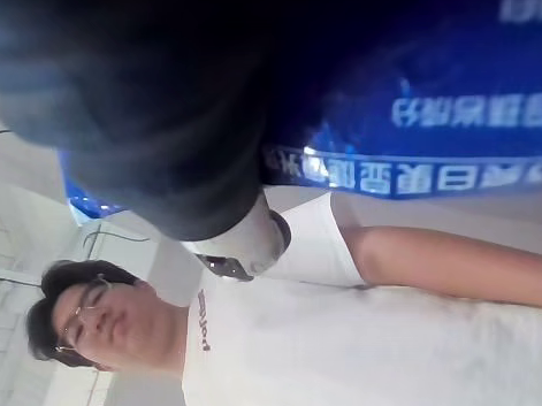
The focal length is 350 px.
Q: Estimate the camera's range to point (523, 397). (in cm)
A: 37.9 centimetres
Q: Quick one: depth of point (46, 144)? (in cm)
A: 6.8 centimetres
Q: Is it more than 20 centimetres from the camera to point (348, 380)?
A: yes
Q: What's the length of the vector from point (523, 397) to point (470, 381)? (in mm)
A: 53 millimetres
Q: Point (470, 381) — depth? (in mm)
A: 397 millimetres
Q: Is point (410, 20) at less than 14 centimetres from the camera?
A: yes
